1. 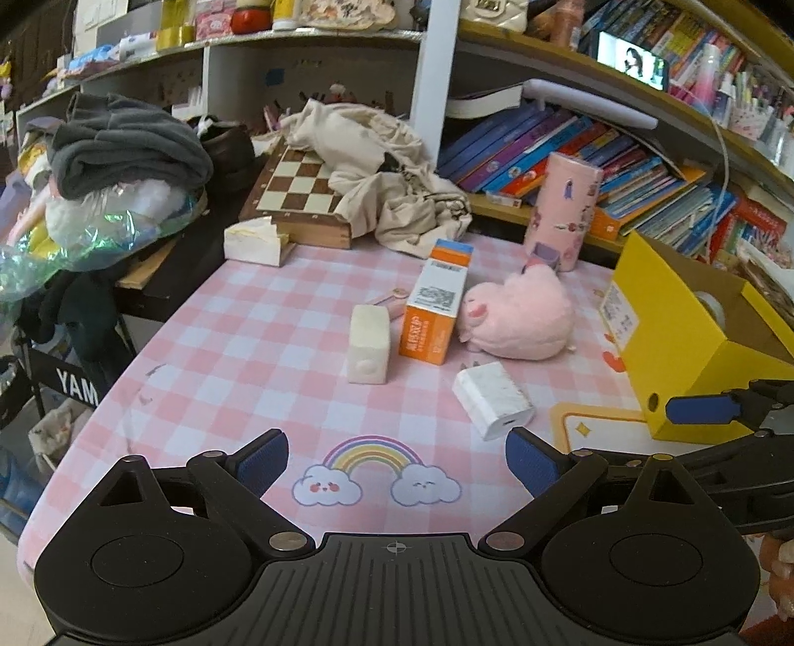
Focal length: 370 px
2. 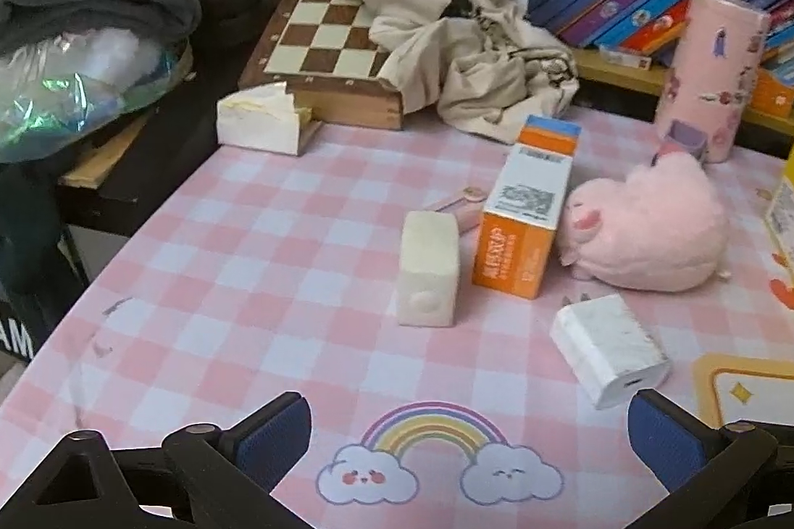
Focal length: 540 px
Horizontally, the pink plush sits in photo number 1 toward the right.
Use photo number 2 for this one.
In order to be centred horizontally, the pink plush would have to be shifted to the left.
